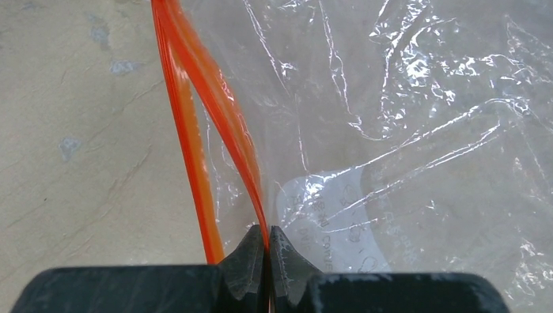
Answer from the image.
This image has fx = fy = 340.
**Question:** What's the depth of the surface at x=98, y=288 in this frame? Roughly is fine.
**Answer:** roughly 3 centimetres

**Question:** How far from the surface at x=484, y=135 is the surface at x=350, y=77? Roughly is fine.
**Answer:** roughly 9 centimetres

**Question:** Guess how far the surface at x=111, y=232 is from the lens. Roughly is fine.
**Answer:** roughly 23 centimetres

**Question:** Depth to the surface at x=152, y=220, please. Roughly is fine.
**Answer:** roughly 22 centimetres

